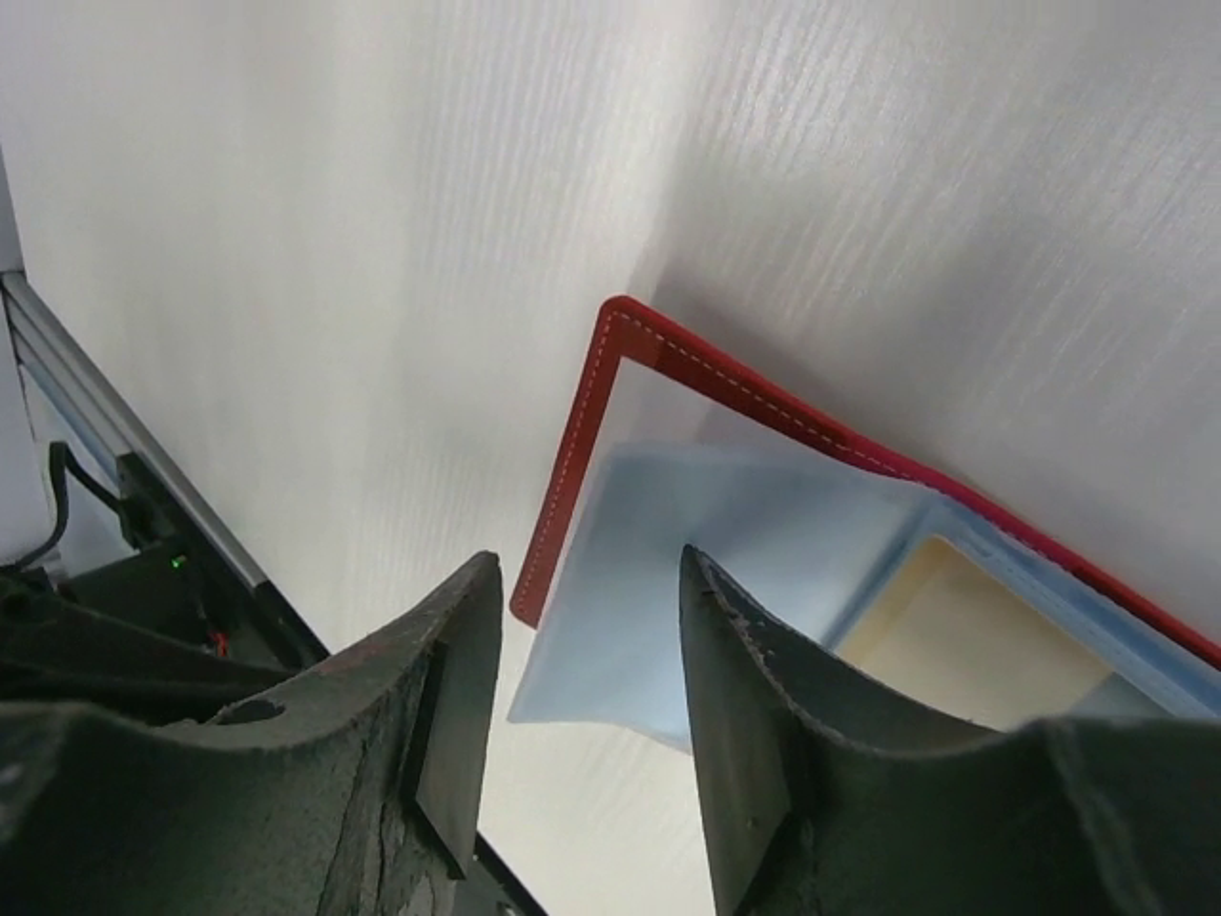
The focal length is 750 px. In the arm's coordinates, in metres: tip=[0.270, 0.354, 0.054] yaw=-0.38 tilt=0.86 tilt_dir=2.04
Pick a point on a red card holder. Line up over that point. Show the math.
Red card holder: pixel (630, 333)
Where the gripper would land: (610, 555)
Error right in the image ≈ -0.015 m (as if seen from straight overhead; perspective puts the point's pixel right of the landing spot)
Error up in the image ≈ 0.041 m
Image right, in the arm's axes = (cos(yaw), sin(yaw)) = (cos(-0.38), sin(-0.38)) = (0.929, -0.371)
Image up, in the arm's axes = (-sin(yaw), cos(yaw)) = (0.371, 0.929)
Move = error right × image right + error up × image up = -0.015 × (0.929, -0.371) + 0.041 × (0.371, 0.929) = (0.001, 0.044) m
Target = tip + move = (0.270, 0.354) + (0.001, 0.044) = (0.271, 0.398) m
Distance to move = √(0.001² + 0.044²) = 0.044 m
Already lined up (within 0.02 m)? 0.044 ≥ 0.02, so no
